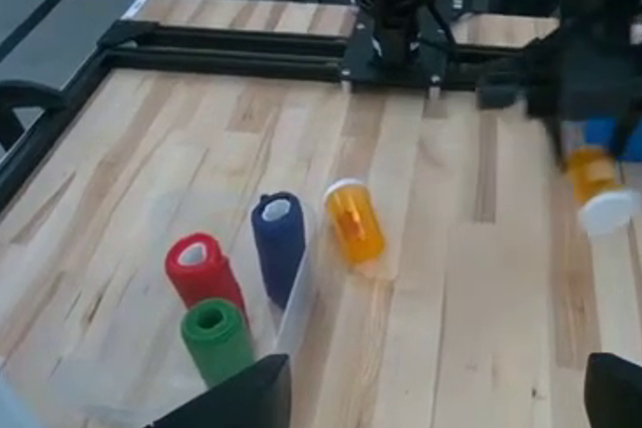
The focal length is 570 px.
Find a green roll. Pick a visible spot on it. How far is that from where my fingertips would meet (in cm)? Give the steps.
Where the fingertips would meet: pixel (447, 380), depth ≈ 11.0 cm
Green roll: pixel (213, 327), depth ≈ 37.0 cm
Forward = object depth - fingertip depth = 37.0 - 11.0 = 26.0 cm
Right of the fingertips ≈ -12.8 cm
Down from the fingertips ≈ 1.1 cm
Straight-line distance = sqrt(forward^2 + right^2 + down^2) = sqrt(26.0^2 + (-12.8)^2 + 1.1^2) = 29.0 cm
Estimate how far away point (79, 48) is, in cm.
234.2
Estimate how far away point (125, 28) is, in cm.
76.5
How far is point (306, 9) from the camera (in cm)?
83.4
